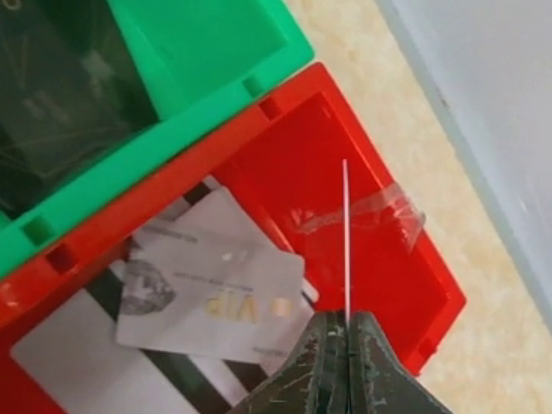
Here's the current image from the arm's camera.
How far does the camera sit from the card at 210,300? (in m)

It's 0.281m away.

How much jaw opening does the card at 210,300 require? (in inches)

2.1in, roughly.

